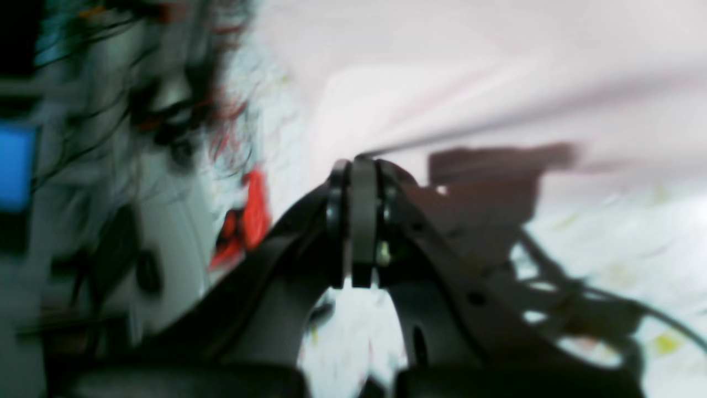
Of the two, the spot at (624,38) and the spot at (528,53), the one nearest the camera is the spot at (624,38).
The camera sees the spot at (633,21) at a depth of 112 mm.
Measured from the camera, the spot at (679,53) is 106 mm away.
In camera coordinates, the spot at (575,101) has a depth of 130 mm.
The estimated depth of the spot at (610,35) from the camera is 118 mm.
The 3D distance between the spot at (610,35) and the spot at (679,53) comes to 24 mm.
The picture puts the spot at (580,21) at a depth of 123 mm.
